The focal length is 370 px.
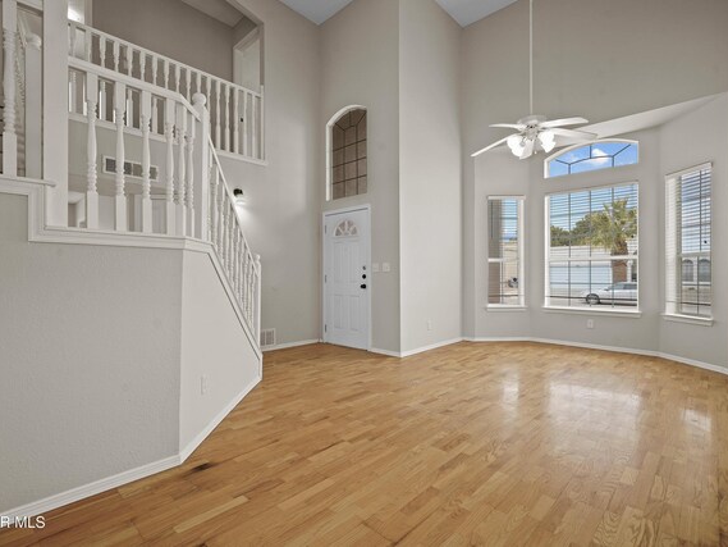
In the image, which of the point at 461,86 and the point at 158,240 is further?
the point at 461,86

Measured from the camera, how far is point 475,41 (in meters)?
5.88

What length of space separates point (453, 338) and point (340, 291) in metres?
1.87

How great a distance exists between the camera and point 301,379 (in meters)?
3.80

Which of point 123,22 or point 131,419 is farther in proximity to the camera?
point 123,22

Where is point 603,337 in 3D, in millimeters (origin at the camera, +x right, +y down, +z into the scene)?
(3346, 895, 5189)

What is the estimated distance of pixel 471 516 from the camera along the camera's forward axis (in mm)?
1657

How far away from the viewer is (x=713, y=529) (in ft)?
5.12

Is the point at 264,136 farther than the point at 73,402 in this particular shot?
Yes

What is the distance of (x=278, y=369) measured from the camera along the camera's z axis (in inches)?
165

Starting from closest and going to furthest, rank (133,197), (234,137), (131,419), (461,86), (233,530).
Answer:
(233,530), (131,419), (133,197), (234,137), (461,86)

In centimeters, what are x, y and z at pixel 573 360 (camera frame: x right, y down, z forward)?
(257, 107, 454)

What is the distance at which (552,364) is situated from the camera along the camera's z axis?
4359 mm

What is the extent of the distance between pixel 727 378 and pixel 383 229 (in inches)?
159

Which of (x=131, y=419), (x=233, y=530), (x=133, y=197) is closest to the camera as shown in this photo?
(x=233, y=530)

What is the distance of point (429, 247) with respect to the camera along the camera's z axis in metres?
5.30

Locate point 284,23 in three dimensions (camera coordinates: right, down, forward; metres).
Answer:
(-1.19, -3.75, 5.60)

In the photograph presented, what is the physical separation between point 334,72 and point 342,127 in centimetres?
85

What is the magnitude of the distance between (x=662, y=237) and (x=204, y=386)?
5.52 metres

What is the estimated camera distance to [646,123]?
4.72 metres

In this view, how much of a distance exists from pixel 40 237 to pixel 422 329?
14.0 feet

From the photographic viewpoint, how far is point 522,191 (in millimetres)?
5803

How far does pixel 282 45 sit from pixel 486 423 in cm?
573
